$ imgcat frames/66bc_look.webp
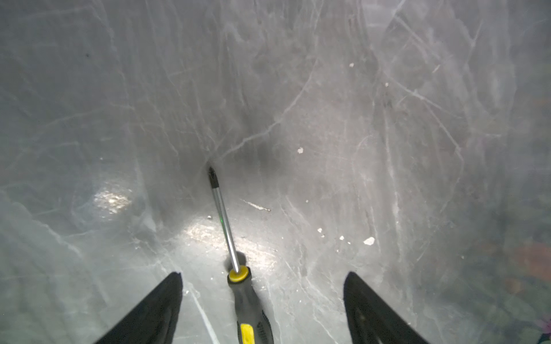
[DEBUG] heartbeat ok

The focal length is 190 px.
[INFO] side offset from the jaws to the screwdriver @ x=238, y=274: left by 0.02 m
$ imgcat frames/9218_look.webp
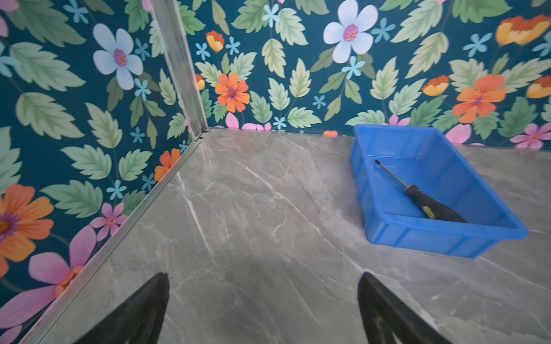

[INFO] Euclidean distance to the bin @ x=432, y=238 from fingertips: 0.23 m
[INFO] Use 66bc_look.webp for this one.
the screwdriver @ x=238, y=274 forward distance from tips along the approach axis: 0.03 m
